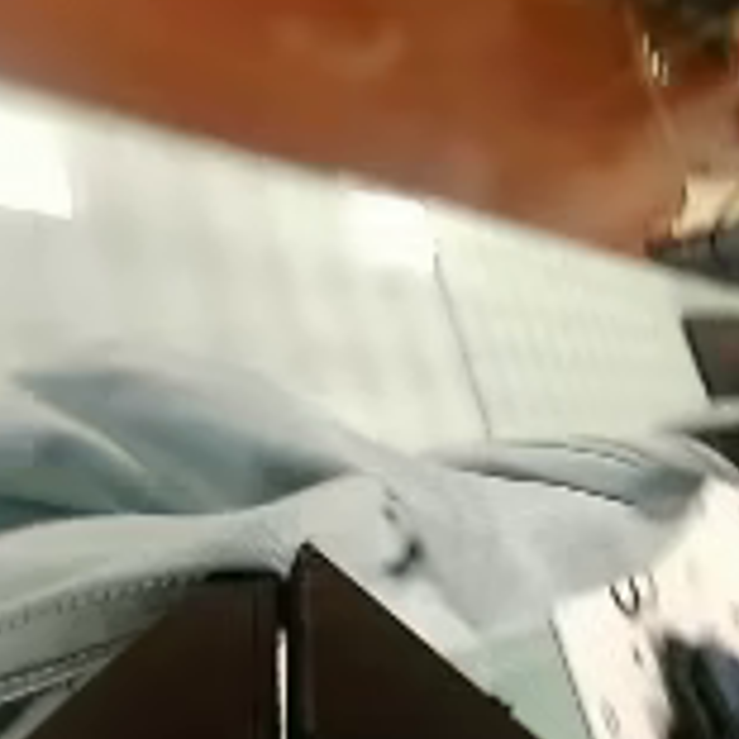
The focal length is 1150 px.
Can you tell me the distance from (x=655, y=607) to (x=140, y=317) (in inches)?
24.19

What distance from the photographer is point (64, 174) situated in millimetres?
678

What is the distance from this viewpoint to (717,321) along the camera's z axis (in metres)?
1.548

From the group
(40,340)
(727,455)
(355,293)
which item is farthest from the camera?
(727,455)

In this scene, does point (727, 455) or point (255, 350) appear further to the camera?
point (727, 455)

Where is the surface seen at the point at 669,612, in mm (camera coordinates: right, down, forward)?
(284, 231, 1095)

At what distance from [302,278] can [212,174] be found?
10.2cm

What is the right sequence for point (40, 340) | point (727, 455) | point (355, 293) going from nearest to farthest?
point (40, 340) < point (355, 293) < point (727, 455)

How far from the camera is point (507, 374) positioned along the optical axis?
103.3 centimetres

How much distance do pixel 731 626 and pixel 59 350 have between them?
829 mm

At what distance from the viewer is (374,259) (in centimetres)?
92.8

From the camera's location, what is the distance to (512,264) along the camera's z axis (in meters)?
1.127

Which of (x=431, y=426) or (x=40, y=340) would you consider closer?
(x=40, y=340)

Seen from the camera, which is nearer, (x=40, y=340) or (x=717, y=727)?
(x=40, y=340)

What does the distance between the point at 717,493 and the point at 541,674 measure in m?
0.506

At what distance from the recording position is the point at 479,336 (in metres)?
1.019

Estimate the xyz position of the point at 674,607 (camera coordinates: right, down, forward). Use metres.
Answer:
(0.291, 0.228, 1.106)

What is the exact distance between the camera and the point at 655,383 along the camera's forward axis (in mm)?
1301

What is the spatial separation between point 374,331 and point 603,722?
0.364 metres

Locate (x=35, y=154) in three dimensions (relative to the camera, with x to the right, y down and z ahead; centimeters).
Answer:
(-19.5, -12.6, 66.3)

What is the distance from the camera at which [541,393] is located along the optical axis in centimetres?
106.8

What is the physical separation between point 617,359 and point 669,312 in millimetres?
224

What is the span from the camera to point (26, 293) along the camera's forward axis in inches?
24.54
